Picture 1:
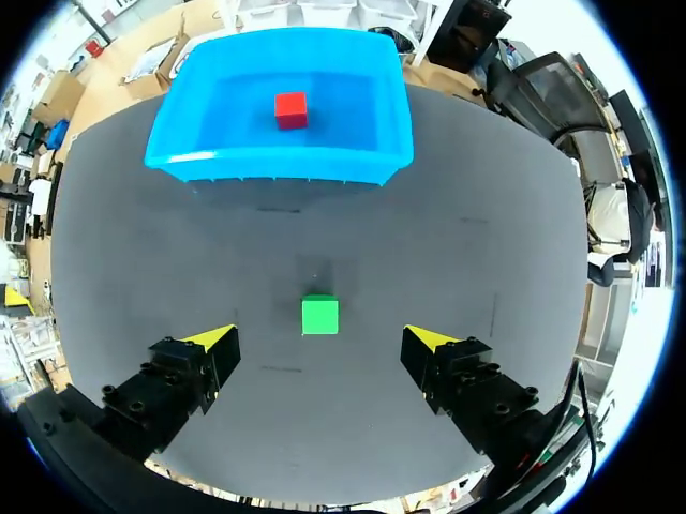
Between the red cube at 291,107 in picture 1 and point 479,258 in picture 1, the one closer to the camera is the red cube at 291,107 in picture 1.
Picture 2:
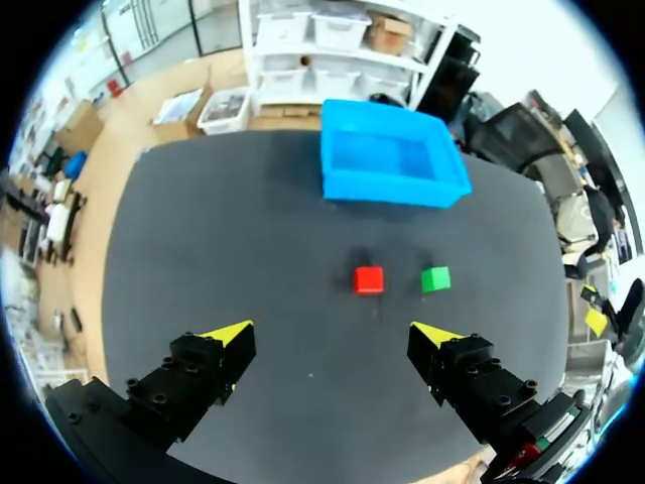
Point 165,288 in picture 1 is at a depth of 20.1 centimeters.
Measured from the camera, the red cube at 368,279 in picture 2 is 25.2 centimeters away.
